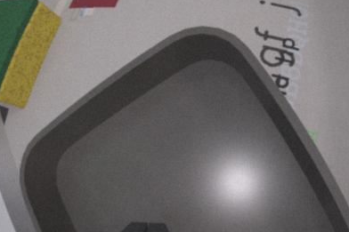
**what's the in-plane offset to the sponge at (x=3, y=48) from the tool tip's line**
9.5 cm to the left and 8.6 cm up to line up with the sponge at (x=3, y=48).

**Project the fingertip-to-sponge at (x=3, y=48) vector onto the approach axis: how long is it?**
It's 4.1 cm.

